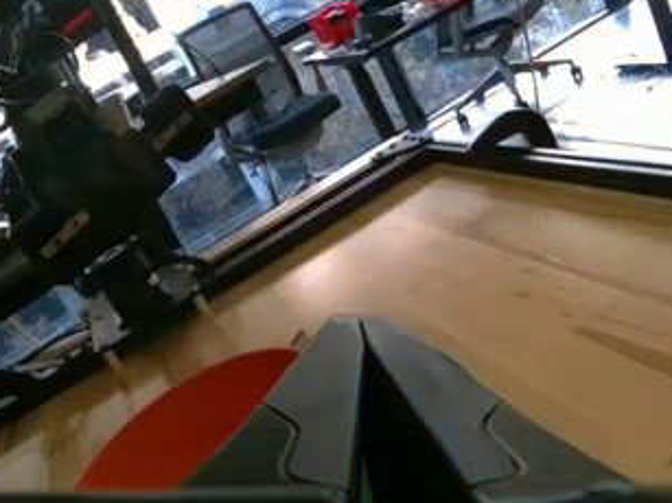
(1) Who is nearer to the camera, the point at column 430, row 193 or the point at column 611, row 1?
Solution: The point at column 430, row 193.
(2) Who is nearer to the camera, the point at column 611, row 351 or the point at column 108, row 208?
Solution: The point at column 611, row 351.
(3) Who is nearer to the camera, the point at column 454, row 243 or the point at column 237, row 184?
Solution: The point at column 454, row 243.
